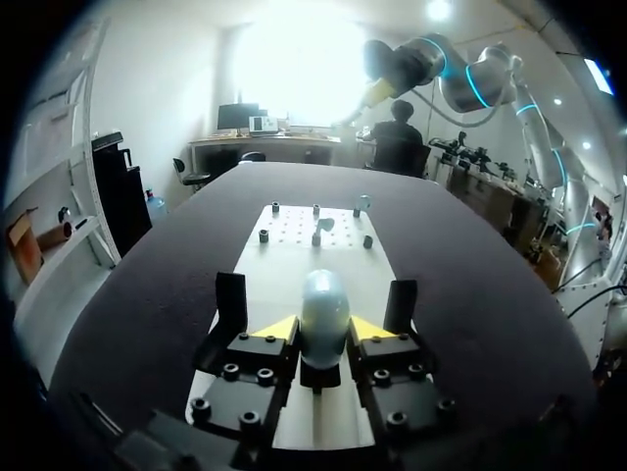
Which is closer: point (358, 126), the case @ (323, 309)? Tell me briefly. It looks like the case @ (323, 309) is nearer.
Is point (386, 142) nearer than 0.61 m to the camera or not? Return a boolean. false
Let me know the depth of point (330, 71). Tell me briefly. Close to 2.00 m.
